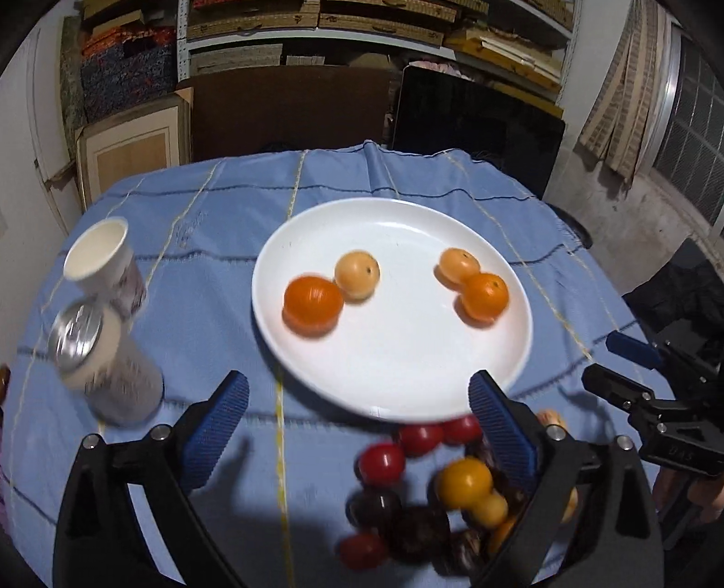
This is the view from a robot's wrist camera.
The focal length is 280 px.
**Question:** What is the distance between the camera and the surface at column 520, row 162? Measure in meters. Answer in JSON.
**Answer:** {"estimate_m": 1.195}

**Question:** How much further from the camera does the surface at column 277, row 445 appear to be than the surface at column 207, row 471? Measure in meters. Answer in JSON.
**Answer:** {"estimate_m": 0.100}

**Question:** Depth reading at the surface at column 451, row 484? Measure in meters. Answer in JSON.
**Answer:** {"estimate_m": 0.137}

**Question:** How far is the surface at column 151, row 263 from where the picture was taken? Measure in meters. Answer in JSON.
**Answer:** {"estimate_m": 0.256}

**Question:** is the surface at column 294, row 188 further away than 0.6 m from cam
Answer in JSON.
**Answer:** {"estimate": false}

